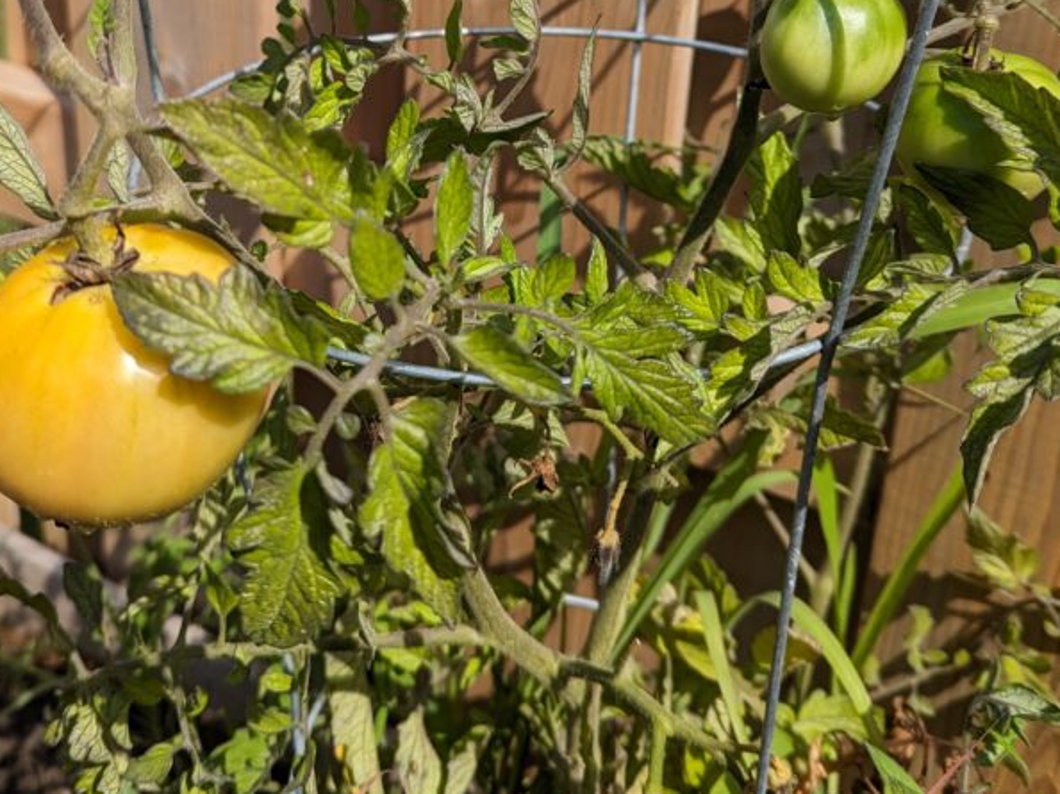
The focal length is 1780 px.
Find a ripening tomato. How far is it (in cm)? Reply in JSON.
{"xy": [95, 393], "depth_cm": 45.6}
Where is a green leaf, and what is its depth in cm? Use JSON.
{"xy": [222, 327], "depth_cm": 44.2}
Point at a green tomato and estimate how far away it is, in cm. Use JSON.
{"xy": [966, 125], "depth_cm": 56.1}
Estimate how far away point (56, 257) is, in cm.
48.0
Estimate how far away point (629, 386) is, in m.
0.49
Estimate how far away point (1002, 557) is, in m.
0.80
